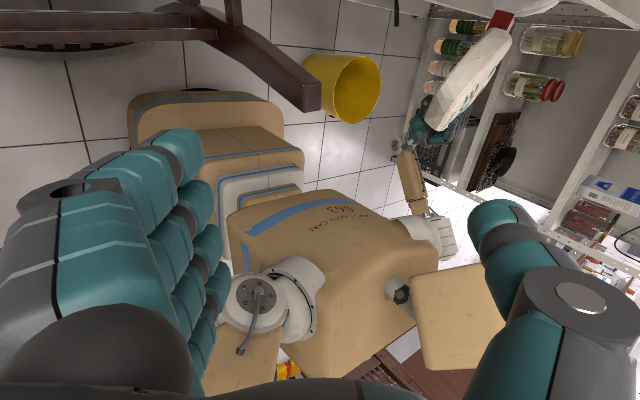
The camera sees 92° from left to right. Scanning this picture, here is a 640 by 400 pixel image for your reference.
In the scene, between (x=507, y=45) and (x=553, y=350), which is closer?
(x=553, y=350)

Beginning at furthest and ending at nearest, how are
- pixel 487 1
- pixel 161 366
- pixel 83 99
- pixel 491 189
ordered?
1. pixel 491 189
2. pixel 487 1
3. pixel 83 99
4. pixel 161 366

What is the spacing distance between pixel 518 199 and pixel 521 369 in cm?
498.8

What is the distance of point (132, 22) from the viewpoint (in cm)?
50.8

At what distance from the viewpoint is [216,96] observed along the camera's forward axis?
1.070m

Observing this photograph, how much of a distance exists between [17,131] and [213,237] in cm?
110.3

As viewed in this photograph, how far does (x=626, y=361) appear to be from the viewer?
8.3 cm

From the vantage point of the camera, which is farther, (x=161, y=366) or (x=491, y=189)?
(x=491, y=189)

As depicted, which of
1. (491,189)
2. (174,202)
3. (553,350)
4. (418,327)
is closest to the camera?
(553,350)

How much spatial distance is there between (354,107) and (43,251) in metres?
1.404

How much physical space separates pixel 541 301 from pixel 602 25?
1.496m

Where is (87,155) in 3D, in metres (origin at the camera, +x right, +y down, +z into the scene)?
(-0.766, -0.147, 1.017)

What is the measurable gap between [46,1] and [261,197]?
2.507 ft

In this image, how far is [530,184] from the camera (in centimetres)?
176.0

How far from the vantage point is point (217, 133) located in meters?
0.990

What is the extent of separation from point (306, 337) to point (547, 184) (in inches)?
69.78

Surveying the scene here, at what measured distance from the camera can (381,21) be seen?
149.8 cm

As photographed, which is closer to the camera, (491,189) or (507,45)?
(507,45)

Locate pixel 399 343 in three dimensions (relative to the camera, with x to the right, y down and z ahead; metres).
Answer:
(0.942, 1.699, 3.656)

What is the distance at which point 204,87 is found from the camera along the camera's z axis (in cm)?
114.2

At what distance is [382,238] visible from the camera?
0.597 meters

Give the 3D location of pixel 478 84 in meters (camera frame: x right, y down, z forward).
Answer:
(0.392, -0.285, 0.763)

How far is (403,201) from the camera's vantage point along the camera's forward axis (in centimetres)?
239.4
